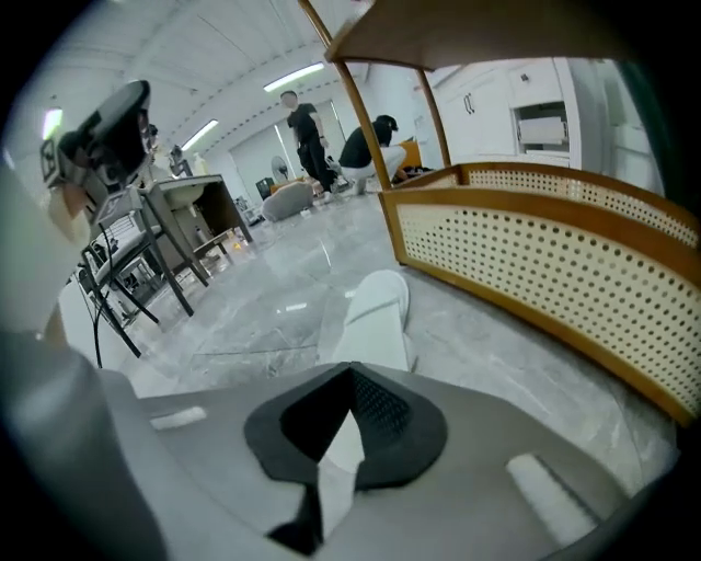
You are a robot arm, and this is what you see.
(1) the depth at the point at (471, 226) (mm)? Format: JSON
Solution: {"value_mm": 172}
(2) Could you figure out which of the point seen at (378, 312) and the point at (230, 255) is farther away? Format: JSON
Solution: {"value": "point at (230, 255)"}
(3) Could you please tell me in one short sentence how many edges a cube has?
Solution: A cube has twelve edges.
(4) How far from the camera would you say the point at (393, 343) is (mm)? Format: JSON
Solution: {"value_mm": 224}
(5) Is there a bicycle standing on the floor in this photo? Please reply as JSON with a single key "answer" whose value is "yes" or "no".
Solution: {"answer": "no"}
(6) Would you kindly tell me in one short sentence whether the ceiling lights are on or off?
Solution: The ceiling lights are on.
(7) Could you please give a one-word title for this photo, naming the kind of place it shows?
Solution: Workshop
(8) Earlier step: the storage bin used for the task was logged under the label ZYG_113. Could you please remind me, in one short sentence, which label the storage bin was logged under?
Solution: The storage bin was logged under the label ZYG_113.
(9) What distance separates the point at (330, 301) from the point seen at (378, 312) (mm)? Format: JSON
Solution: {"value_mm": 123}
